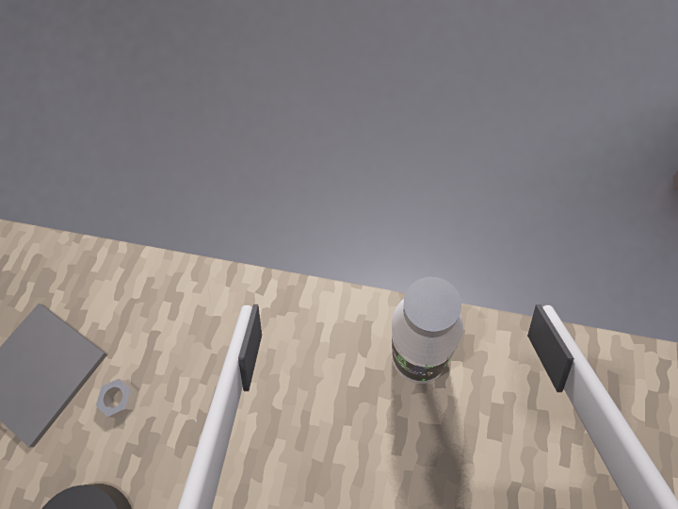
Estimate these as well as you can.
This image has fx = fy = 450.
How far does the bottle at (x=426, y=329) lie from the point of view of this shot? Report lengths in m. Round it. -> about 0.23 m
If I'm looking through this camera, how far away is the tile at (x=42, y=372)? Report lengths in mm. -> about 387 mm
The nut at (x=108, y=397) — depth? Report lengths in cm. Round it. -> about 37 cm
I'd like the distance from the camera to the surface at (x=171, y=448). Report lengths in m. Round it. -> about 0.36 m
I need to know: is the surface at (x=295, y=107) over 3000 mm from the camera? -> no
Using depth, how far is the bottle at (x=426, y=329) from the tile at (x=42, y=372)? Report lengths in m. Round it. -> about 0.34 m
